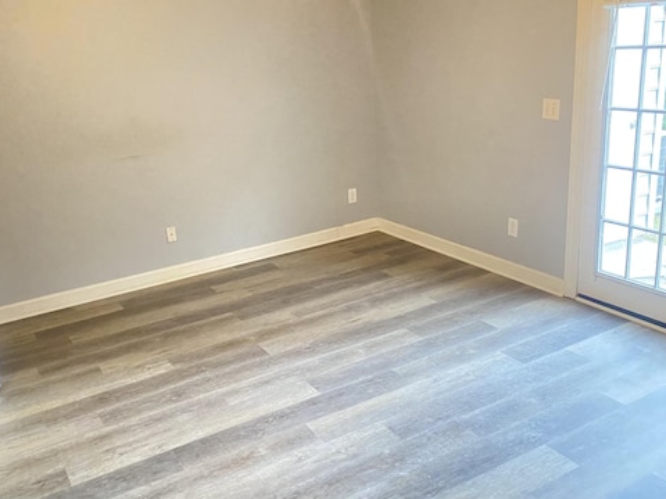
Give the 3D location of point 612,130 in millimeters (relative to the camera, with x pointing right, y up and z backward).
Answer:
(1486, 631, -3461)

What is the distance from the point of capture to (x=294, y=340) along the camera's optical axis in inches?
139

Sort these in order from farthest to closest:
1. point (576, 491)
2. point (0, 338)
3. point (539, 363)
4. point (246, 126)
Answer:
point (246, 126)
point (0, 338)
point (539, 363)
point (576, 491)

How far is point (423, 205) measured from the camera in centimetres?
488

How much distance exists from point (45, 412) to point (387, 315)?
1.91 m

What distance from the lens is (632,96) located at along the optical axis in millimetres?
3318

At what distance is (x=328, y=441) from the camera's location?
104 inches

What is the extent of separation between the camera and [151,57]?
159 inches

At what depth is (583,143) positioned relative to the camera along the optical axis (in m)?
3.61

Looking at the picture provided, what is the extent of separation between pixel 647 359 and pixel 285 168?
2.74 m

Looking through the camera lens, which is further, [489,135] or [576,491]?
[489,135]

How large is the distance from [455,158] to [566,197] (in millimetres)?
926

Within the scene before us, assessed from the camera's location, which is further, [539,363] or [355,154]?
[355,154]

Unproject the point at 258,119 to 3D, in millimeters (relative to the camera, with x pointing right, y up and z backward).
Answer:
(-535, 932, -4568)

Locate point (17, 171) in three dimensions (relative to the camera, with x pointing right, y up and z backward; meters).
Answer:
(-1.92, 0.48, -3.80)

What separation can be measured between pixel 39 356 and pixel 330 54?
2905 mm

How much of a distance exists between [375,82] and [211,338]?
2.48 meters

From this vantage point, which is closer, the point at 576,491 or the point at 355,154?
the point at 576,491

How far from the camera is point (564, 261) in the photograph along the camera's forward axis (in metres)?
3.90

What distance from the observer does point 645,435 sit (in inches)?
102

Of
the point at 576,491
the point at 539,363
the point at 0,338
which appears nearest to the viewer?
the point at 576,491

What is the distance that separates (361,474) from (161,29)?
302 cm

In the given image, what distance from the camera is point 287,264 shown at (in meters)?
4.72
